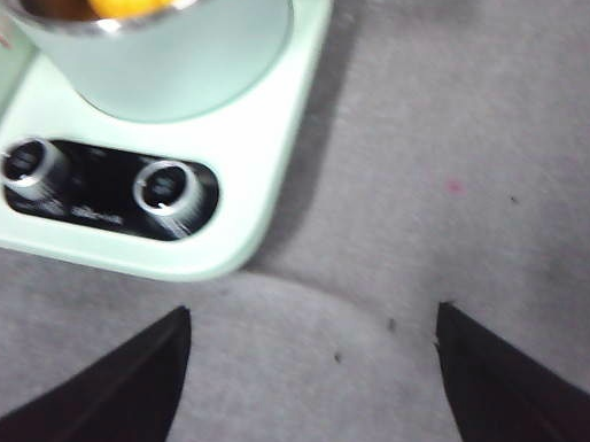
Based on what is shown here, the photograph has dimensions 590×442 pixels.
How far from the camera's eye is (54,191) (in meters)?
0.30

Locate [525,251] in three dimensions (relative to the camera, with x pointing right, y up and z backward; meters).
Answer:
(0.141, -0.019, -0.314)

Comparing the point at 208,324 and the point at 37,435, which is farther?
the point at 208,324

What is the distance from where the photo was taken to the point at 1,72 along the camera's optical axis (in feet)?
1.08

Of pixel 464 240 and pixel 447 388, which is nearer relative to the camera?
pixel 447 388

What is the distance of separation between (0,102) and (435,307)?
30.0 cm

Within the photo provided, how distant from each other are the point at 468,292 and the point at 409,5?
22.9cm

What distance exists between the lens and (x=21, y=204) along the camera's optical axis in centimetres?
30.5

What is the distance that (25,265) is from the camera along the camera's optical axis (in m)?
0.35

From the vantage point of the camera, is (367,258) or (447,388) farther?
(367,258)

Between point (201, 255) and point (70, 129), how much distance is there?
12.5cm

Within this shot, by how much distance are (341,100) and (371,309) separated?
15.3 centimetres

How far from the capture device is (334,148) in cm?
35.8

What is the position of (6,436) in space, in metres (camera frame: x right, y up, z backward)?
(-0.040, -0.030, -0.075)

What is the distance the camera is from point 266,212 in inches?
11.54

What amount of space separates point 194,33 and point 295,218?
0.14 metres

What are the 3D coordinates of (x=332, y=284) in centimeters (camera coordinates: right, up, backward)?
(2.3, -3.9, -32.3)

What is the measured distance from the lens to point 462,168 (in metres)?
0.34

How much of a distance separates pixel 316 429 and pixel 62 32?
245mm

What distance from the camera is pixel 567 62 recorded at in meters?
0.36

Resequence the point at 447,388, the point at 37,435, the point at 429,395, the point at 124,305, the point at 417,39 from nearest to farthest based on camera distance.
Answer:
the point at 37,435 < the point at 447,388 < the point at 429,395 < the point at 124,305 < the point at 417,39

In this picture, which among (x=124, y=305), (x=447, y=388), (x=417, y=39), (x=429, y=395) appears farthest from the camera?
(x=417, y=39)

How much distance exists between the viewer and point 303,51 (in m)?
0.33
